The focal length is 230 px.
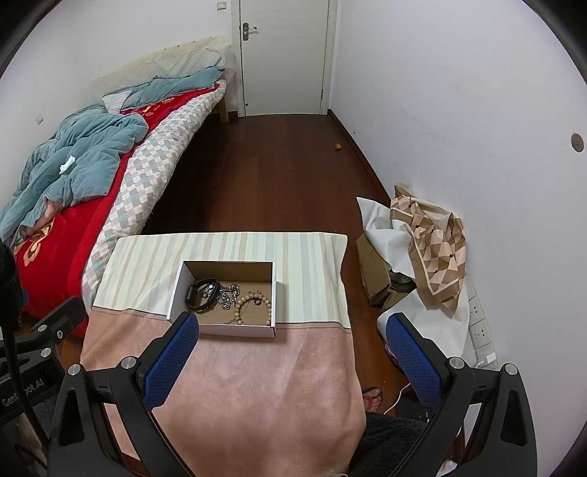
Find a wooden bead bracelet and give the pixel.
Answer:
[253, 308]

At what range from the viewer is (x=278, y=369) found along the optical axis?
0.354 metres

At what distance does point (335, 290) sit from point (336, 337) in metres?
0.106

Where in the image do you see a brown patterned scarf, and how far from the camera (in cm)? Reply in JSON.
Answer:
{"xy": [433, 242], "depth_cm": 68.7}

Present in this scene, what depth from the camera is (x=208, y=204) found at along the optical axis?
1.232m

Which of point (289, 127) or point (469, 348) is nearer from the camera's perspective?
point (469, 348)

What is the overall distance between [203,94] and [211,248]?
1.397 meters

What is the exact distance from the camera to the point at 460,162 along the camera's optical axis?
1.959 feet

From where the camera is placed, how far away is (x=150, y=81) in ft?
4.495

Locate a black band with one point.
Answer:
[200,293]

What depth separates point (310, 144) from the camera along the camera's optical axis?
168.2 centimetres

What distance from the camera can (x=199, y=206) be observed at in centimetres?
122.4

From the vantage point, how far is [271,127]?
188.3cm

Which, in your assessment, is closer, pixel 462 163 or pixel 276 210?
pixel 462 163

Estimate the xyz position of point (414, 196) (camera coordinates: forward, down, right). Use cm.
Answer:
(91.0, -24.2, 56.5)

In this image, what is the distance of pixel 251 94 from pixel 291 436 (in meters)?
2.487

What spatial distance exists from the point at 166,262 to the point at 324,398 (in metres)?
0.441

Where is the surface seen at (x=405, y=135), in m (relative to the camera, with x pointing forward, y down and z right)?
(0.907, -0.561, 0.561)

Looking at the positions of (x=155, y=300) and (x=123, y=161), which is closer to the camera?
(x=155, y=300)

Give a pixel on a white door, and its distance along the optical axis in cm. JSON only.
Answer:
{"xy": [284, 55], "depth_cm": 154.6}

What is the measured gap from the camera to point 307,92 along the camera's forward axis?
74.94 inches
